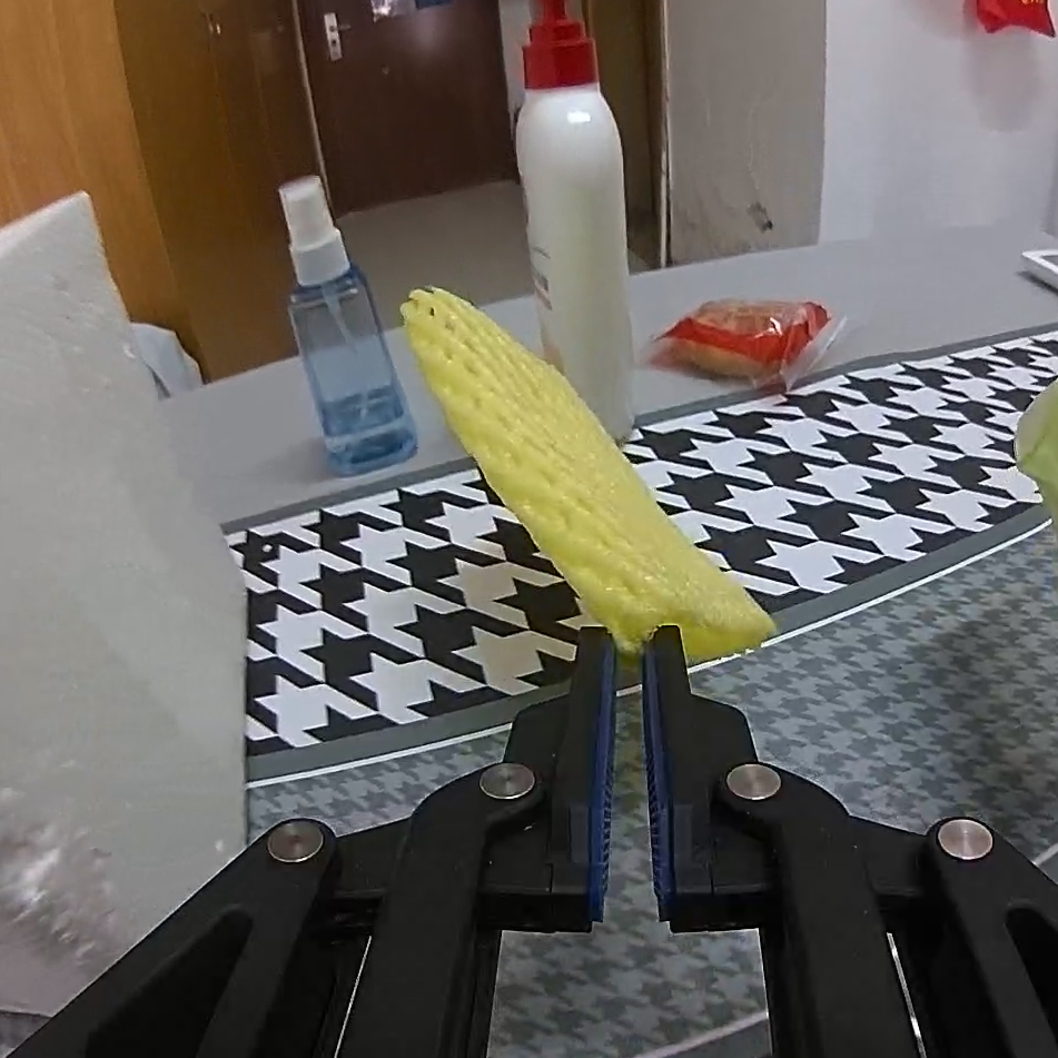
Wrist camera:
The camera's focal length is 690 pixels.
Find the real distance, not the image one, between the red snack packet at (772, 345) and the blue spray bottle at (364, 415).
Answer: Around 188 millimetres.
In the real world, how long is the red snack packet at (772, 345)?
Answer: Looks like 87 millimetres.
